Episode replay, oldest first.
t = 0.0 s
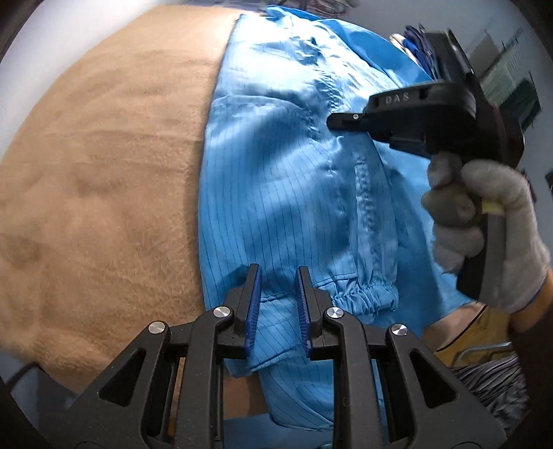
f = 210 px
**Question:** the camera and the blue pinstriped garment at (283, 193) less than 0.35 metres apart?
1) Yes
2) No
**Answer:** 1

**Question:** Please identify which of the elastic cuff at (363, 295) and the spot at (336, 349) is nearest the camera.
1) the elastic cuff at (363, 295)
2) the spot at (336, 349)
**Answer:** 2

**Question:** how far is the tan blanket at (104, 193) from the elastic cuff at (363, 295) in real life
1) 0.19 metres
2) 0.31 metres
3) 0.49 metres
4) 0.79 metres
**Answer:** 1

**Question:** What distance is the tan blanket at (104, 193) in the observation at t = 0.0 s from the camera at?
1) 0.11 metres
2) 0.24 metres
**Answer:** 1

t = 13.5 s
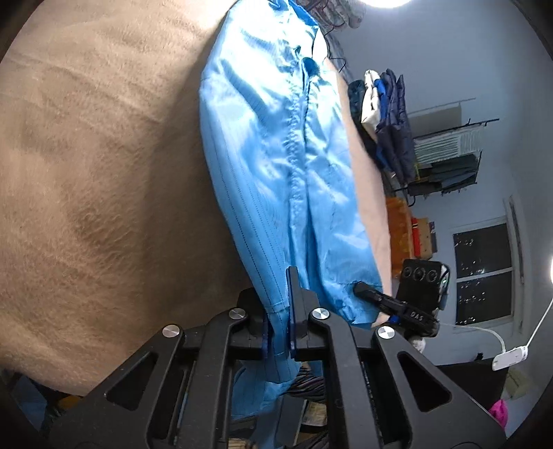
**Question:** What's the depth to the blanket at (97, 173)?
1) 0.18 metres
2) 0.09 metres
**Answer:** 2

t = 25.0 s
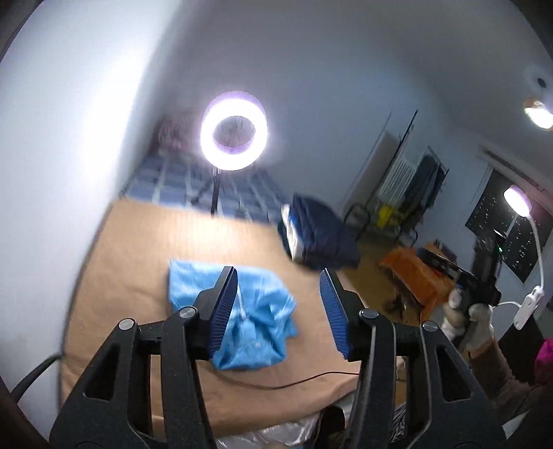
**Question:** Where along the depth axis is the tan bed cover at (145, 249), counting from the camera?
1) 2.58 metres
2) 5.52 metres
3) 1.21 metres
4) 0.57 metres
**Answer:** 4

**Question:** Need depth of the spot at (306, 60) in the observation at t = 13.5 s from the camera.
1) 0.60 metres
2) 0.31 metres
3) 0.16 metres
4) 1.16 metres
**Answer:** 2

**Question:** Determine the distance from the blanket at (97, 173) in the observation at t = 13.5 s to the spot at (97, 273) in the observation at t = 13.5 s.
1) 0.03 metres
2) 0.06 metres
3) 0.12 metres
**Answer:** 2

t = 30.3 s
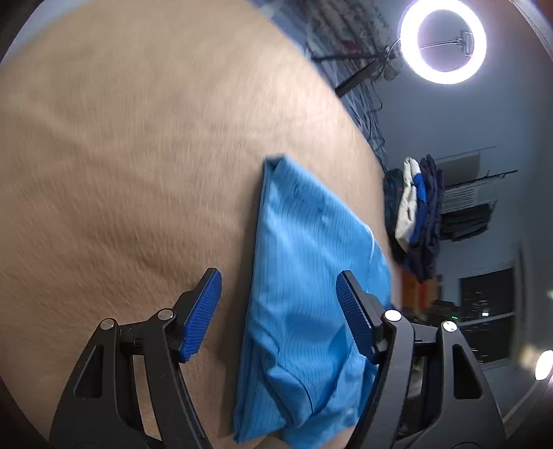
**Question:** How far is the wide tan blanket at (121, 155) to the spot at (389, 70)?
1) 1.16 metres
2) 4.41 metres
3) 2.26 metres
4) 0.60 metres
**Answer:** 1

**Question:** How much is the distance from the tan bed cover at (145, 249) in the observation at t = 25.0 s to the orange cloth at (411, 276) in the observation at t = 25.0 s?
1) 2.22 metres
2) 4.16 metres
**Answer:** 1

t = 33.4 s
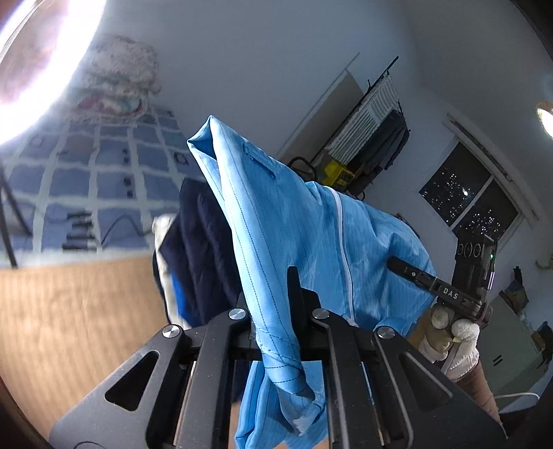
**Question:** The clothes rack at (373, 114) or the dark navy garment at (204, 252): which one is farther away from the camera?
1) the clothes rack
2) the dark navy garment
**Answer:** 1

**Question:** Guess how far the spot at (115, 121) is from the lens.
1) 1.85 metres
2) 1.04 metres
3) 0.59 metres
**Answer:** 3

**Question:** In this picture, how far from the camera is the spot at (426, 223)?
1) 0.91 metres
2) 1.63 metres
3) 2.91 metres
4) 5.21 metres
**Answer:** 3

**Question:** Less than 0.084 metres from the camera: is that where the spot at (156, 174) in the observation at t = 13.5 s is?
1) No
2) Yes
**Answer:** 1

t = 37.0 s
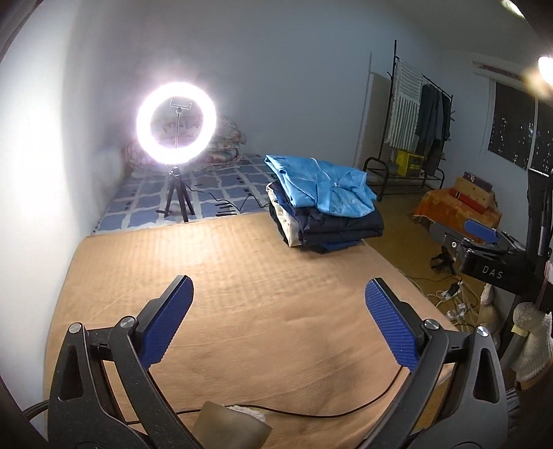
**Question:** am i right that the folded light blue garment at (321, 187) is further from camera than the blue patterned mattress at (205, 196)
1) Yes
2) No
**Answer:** 2

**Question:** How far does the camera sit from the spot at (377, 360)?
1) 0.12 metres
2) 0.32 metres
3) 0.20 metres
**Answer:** 2

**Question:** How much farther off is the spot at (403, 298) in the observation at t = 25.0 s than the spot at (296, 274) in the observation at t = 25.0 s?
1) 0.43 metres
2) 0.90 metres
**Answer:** 2

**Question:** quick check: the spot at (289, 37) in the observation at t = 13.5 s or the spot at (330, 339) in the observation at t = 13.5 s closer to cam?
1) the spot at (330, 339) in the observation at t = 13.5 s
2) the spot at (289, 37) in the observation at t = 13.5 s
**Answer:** 1

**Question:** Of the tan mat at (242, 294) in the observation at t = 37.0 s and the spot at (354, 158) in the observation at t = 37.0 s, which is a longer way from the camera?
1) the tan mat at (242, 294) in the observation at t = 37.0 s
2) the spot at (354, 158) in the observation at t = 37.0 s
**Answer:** 2

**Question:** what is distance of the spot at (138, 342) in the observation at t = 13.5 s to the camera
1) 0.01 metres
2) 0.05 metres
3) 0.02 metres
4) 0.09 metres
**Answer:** 4

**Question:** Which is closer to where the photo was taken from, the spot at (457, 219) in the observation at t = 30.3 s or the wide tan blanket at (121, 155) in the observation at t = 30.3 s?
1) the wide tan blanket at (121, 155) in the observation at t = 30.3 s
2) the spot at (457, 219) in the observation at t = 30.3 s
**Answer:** 1

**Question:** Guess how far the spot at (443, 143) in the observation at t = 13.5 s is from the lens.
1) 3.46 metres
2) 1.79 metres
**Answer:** 2

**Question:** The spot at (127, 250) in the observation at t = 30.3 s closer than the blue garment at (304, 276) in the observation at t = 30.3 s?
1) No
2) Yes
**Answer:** 2

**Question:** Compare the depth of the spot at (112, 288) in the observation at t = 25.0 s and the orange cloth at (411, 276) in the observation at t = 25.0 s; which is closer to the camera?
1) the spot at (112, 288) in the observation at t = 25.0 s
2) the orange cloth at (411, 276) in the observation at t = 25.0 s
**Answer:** 1

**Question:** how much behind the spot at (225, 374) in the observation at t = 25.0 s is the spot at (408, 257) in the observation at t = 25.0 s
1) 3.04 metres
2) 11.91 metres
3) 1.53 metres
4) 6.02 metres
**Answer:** 3

